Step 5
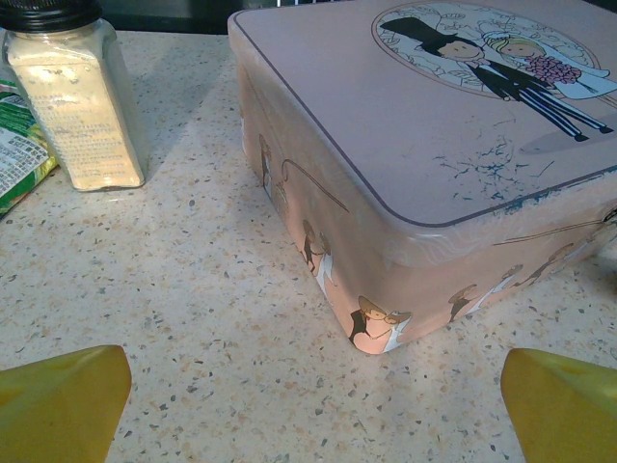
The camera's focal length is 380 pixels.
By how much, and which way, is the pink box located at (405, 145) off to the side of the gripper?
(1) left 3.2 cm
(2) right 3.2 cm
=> (2) right 3.2 cm
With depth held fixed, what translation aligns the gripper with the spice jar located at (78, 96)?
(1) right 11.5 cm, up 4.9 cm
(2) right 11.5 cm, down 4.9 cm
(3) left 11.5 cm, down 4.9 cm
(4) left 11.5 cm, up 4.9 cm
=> (4) left 11.5 cm, up 4.9 cm
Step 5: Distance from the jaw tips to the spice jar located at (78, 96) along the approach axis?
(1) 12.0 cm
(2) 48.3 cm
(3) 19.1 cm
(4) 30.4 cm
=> (1) 12.0 cm
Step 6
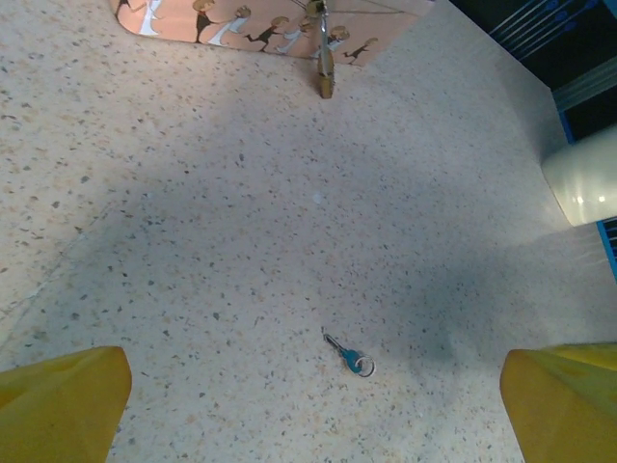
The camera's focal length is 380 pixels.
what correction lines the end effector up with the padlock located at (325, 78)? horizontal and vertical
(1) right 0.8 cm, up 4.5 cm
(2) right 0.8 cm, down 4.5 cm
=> (1) right 0.8 cm, up 4.5 cm
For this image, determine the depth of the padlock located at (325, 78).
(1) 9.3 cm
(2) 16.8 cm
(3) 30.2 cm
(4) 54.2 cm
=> (3) 30.2 cm
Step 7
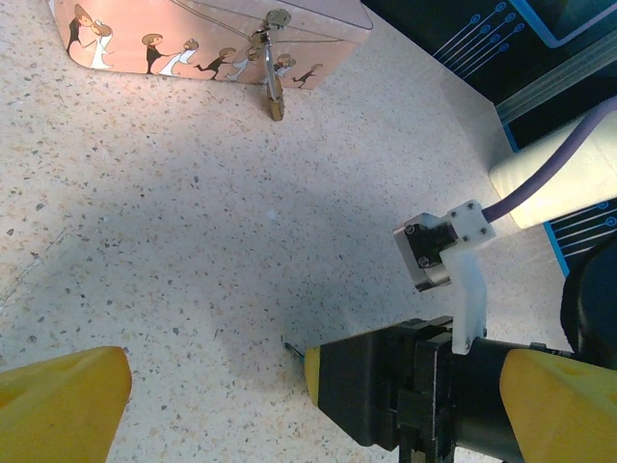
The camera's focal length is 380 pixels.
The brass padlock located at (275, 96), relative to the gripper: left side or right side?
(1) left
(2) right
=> (1) left
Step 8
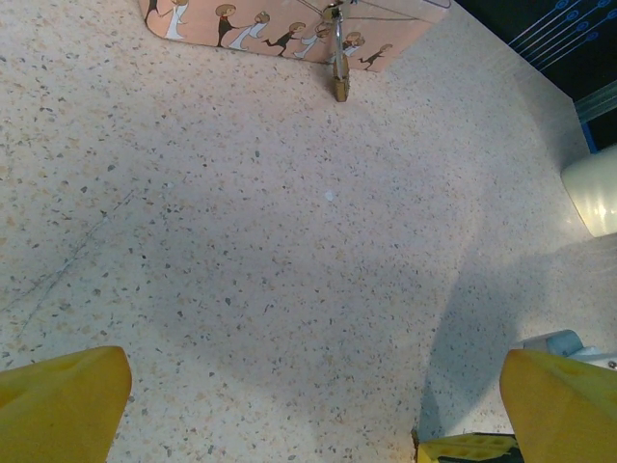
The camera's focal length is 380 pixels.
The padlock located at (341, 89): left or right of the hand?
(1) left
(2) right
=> (2) right
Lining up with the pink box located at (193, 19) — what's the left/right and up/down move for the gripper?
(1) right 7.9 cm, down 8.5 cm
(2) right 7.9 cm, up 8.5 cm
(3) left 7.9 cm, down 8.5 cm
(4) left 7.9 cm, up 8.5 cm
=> (4) left 7.9 cm, up 8.5 cm
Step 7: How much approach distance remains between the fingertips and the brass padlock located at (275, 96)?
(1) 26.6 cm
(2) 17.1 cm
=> (1) 26.6 cm
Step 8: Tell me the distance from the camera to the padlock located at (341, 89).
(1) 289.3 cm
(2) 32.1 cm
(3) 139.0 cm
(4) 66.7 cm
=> (2) 32.1 cm
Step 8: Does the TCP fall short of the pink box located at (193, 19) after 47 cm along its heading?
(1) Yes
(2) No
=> (2) No
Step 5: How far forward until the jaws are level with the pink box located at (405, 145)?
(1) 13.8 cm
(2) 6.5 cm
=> (2) 6.5 cm
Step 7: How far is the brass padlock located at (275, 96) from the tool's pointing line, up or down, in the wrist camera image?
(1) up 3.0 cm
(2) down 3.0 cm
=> (1) up 3.0 cm
